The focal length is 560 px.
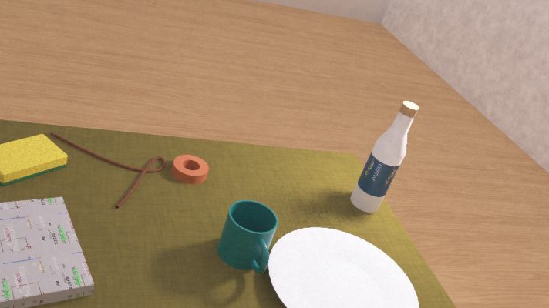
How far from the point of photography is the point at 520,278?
7.439ft

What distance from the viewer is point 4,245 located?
754 mm

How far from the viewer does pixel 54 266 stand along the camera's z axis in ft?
2.457

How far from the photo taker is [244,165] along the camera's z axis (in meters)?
1.121

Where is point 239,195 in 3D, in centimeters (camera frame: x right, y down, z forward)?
(-6.4, 7.5, 103.3)

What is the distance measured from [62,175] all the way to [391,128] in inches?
22.91

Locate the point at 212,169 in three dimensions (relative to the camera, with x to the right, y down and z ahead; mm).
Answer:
(-118, 29, 1078)

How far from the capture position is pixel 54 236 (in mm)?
793

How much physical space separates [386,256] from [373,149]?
20.7 cm

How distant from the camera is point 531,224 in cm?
266.7

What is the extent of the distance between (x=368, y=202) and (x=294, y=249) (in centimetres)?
23.1

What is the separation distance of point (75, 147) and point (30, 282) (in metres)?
0.340

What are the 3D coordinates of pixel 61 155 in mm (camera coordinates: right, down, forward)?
(-351, 3, 936)

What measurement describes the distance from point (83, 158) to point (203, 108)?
1683mm

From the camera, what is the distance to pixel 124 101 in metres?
2.507

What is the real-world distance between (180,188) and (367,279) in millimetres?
358

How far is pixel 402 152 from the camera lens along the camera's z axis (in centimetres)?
104.6

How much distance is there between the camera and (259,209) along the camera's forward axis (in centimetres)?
90.5
